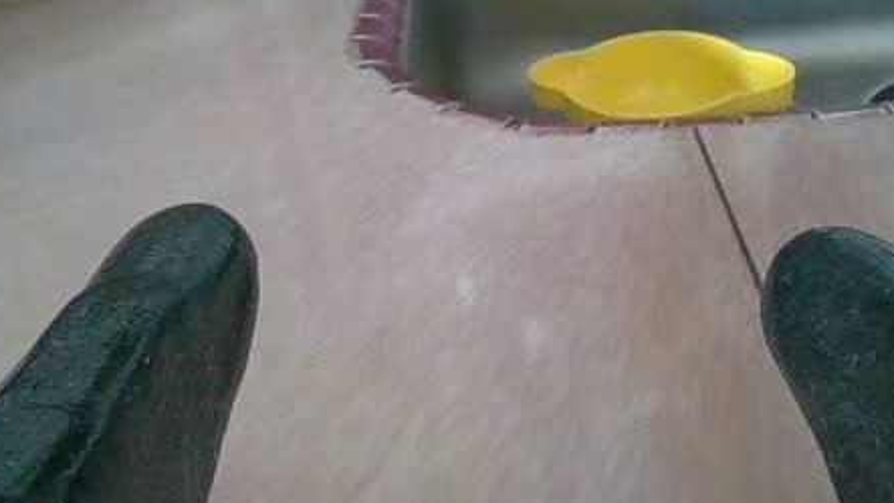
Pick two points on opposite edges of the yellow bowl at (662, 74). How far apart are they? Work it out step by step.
Actual size ≈ 14.0 cm
Edge pixels: (531, 85), (791, 65)
Size in pixels = sqrt((791 - 531)^2 + (85 - 65)^2) = 261 px
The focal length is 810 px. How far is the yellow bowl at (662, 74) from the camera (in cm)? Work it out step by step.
Distance from the camera = focal length * actual size / size in pixels = 810 * 14.0 / 261 = 43.4 cm
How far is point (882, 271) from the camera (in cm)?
8.2
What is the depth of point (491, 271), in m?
0.181
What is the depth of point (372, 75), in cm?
26.0
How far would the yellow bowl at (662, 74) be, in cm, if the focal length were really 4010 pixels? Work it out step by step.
Distance from the camera = focal length * actual size / size in pixels = 4010 * 14.0 / 261 = 215.1 cm
